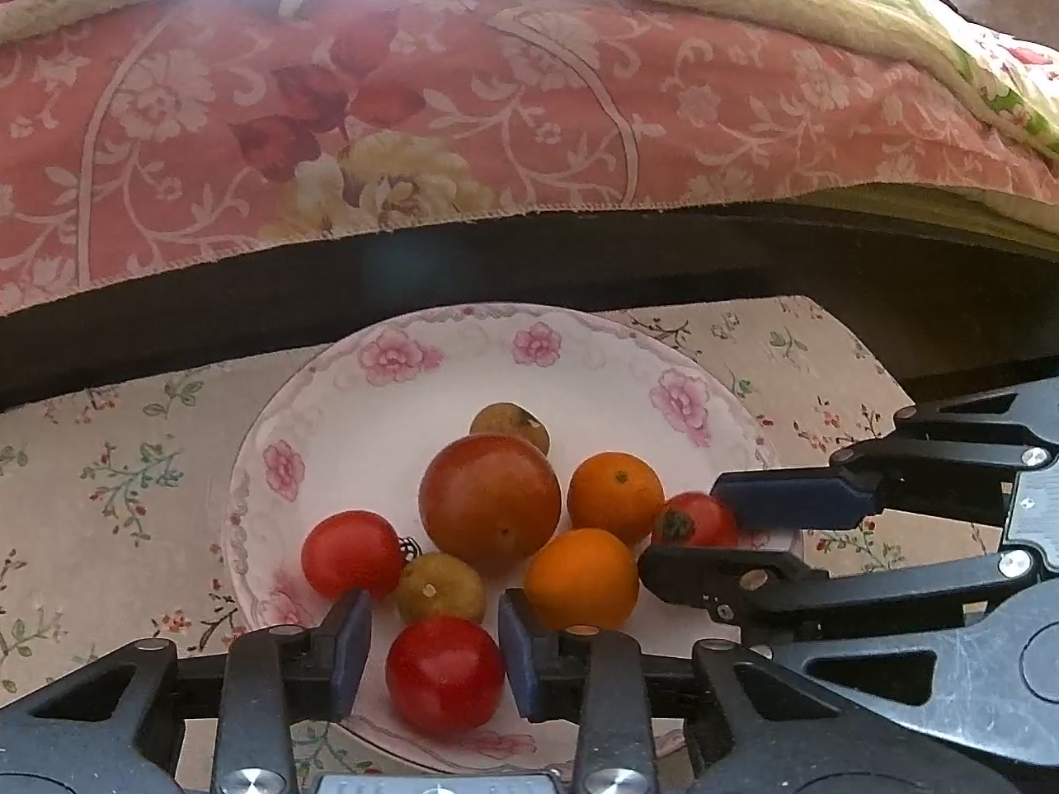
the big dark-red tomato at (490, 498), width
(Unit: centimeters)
Roughly 4.1 cm
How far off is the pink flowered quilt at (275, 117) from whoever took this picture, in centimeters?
Roughly 21.4 cm
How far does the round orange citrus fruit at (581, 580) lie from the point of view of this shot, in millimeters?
Roughly 162 mm
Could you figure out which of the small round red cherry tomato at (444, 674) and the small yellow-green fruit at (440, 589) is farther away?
The small yellow-green fruit
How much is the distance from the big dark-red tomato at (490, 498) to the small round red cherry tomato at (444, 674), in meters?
Roughly 0.053 m
